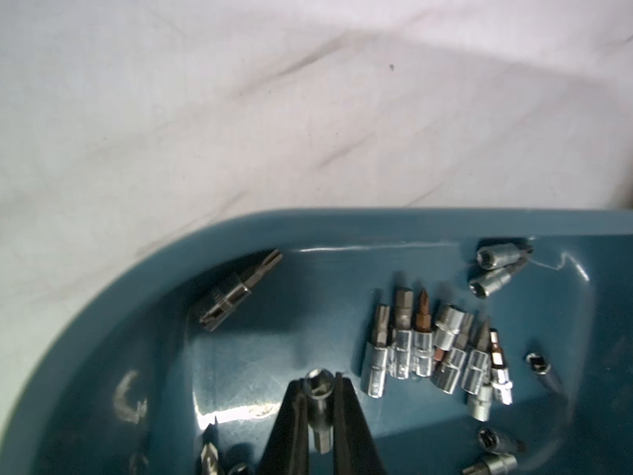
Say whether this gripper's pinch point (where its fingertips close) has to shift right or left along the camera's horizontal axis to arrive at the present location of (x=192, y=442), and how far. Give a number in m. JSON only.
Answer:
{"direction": "left", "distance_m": 0.048}

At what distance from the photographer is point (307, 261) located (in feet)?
0.366

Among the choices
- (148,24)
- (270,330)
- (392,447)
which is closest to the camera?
(148,24)

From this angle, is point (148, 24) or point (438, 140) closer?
point (148, 24)

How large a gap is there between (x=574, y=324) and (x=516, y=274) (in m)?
0.054

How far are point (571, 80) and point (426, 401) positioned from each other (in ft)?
0.553

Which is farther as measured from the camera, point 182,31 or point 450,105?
point 450,105

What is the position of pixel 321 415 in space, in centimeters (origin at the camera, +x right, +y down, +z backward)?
(0.1, 5.4, -8.6)

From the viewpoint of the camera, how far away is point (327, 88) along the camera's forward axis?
10.3cm

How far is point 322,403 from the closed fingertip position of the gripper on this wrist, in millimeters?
11

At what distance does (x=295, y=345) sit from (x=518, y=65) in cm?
15.8

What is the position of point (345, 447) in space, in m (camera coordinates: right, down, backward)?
(0.007, 0.047, -0.064)

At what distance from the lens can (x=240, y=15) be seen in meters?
0.091

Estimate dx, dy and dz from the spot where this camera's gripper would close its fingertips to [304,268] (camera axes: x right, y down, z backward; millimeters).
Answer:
(-2, -38, -16)

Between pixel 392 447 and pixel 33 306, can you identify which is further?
pixel 392 447

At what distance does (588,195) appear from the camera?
15.2 centimetres

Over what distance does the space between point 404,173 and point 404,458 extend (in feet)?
0.441

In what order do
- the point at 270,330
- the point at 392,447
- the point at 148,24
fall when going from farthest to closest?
the point at 392,447 > the point at 270,330 > the point at 148,24

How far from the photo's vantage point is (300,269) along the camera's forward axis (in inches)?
4.38

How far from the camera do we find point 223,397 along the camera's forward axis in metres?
0.110

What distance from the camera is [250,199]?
102 mm

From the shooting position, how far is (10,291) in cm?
8.5

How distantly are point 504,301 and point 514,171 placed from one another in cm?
6.2

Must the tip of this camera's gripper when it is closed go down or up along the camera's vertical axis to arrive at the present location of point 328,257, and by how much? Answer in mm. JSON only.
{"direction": "up", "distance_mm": 42}

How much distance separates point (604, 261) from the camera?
0.143 meters

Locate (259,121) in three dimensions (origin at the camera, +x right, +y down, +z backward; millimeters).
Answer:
(-21, -40, -98)

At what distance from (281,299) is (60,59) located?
0.104 m
